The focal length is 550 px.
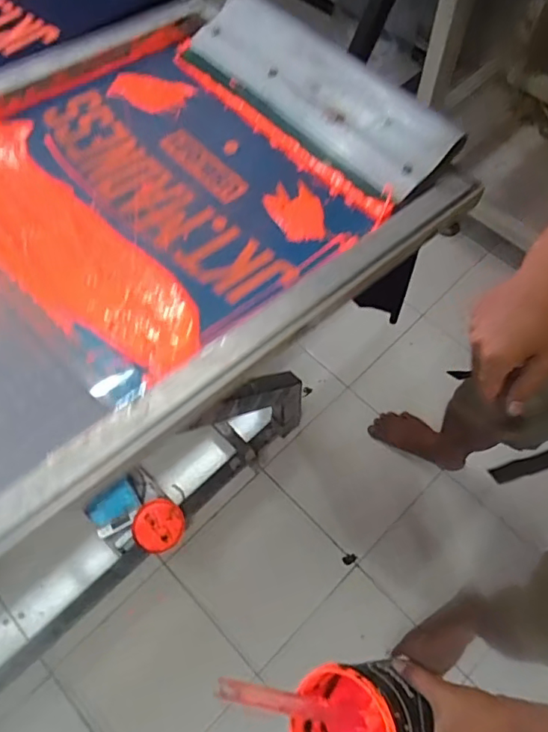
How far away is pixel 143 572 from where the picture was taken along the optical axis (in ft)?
3.79

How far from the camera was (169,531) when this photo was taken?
1153mm

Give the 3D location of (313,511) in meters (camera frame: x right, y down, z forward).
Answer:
(0.090, 0.328, 1.248)

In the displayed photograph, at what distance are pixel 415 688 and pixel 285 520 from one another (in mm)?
713

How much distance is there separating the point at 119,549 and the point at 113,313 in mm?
847

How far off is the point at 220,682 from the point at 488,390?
36.0 centimetres

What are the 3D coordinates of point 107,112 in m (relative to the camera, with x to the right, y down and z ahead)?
(-0.186, -0.283, 0.618)

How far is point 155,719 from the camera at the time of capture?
3.613 feet

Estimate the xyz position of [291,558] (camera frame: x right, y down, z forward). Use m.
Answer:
(0.037, 0.418, 1.201)

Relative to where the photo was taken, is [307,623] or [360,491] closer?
[307,623]

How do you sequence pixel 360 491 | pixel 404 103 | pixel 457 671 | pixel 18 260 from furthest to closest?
pixel 360 491
pixel 457 671
pixel 404 103
pixel 18 260

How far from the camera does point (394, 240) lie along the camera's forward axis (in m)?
0.53

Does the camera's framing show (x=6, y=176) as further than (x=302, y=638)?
No

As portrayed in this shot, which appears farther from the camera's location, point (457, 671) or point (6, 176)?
point (457, 671)

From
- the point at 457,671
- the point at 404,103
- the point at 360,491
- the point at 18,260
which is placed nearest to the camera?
the point at 18,260

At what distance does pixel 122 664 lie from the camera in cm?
112.3

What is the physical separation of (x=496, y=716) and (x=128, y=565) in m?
0.84

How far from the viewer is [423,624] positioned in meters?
1.11

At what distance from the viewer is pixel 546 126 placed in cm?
161.7

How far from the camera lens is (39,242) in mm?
531

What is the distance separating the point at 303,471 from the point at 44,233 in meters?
0.89

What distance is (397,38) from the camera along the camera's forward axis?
1632mm

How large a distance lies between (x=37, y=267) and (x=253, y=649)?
90.0cm
